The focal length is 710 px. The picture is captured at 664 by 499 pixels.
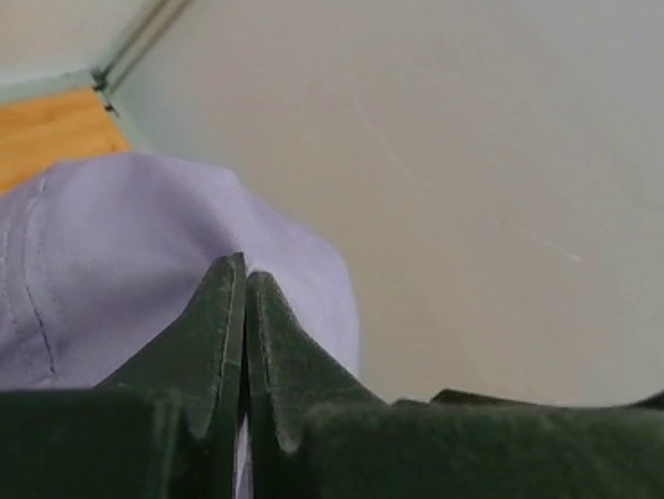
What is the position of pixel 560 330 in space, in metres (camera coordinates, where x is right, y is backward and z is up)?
(0.218, -0.715, -0.077)

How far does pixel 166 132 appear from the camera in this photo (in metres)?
0.857

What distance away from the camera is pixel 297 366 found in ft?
0.300

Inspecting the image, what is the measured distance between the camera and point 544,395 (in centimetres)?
74.7

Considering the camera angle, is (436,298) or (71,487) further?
(436,298)

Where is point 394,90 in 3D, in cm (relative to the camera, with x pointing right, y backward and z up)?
(6.2, -70.6, 15.9)

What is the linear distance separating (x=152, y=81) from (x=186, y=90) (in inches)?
2.12

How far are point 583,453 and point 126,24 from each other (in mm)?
842

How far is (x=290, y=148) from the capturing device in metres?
0.784

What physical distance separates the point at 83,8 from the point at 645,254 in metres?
0.594

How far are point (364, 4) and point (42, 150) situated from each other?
366mm

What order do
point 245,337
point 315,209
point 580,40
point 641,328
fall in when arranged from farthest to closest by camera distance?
1. point 315,209
2. point 641,328
3. point 580,40
4. point 245,337

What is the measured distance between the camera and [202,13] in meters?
0.774

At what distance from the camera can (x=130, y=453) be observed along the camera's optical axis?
1.31 inches

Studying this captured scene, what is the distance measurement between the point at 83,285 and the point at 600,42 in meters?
0.544

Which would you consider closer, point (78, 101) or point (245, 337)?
point (245, 337)

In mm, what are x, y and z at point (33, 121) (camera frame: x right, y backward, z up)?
(-321, -717, 137)

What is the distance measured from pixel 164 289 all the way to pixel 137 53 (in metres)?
0.703

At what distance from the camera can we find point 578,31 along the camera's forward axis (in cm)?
61.3

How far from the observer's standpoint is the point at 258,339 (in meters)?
0.101

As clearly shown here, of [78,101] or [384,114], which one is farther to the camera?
[78,101]

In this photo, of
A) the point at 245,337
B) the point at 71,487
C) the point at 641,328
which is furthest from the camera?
the point at 641,328

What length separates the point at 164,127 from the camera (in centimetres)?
85.6
